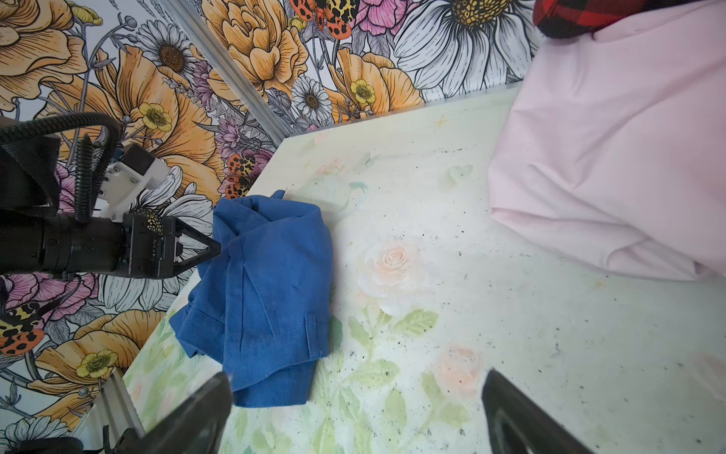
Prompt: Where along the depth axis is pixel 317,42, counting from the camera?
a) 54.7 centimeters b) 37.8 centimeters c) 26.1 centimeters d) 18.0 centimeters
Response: a)

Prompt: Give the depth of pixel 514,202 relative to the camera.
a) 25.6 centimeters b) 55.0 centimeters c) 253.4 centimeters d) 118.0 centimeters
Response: a)

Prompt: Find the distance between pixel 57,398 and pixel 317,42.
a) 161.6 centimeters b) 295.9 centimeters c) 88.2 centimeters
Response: c)

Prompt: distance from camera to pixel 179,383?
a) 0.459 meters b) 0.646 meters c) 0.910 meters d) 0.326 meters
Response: a)

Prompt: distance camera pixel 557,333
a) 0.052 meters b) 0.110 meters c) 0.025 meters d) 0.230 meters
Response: d)

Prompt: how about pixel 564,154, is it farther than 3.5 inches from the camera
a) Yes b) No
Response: a)

